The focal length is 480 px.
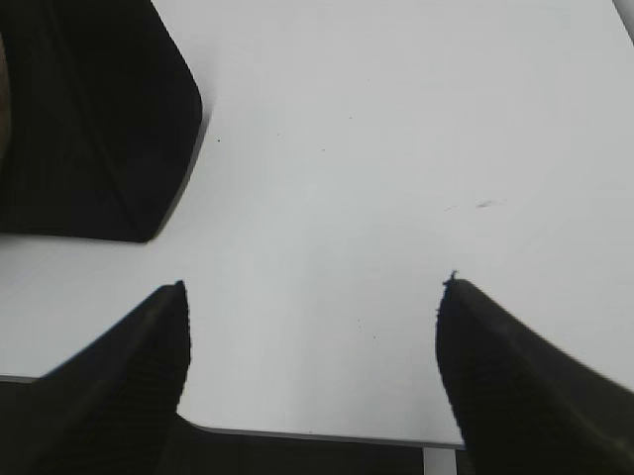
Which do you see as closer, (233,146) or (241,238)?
(241,238)

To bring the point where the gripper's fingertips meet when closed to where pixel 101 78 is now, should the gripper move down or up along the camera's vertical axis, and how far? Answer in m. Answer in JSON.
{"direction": "up", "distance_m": 0.114}

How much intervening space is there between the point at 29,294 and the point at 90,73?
180mm

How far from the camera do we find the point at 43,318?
357 millimetres

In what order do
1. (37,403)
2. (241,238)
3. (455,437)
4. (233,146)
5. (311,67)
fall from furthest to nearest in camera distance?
(311,67) → (233,146) → (241,238) → (455,437) → (37,403)

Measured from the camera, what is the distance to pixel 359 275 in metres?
0.364

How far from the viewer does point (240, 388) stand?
1.050ft

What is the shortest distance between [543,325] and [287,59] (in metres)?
0.356

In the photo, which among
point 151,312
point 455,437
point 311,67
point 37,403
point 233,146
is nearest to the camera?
point 37,403

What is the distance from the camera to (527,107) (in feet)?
1.498

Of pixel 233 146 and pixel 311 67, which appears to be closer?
pixel 233 146

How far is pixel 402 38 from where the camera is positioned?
0.529m

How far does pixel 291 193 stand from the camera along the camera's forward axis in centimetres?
41.2

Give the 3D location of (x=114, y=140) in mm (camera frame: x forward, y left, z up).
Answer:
(328, 137, 53)

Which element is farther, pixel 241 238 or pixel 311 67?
pixel 311 67

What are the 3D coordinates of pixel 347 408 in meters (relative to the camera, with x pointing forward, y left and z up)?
(0.310, -0.018, -0.120)

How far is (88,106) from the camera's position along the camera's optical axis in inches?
11.89

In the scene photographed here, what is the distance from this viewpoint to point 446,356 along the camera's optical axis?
0.376 feet

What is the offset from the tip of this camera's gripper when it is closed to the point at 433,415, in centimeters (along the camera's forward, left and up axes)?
(18.3, -7.2, -9.6)

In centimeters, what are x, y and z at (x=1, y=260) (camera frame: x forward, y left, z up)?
(38.8, 25.1, -3.3)

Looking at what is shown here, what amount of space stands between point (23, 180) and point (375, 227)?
0.854 feet

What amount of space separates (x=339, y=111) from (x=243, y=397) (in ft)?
0.904

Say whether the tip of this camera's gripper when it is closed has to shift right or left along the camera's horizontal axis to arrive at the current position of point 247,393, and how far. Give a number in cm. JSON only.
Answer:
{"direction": "left", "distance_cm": 4.6}

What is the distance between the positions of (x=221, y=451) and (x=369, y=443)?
90 mm

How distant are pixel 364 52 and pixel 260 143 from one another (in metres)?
0.163

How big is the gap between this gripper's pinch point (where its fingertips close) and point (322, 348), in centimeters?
22.1

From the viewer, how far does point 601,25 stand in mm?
523
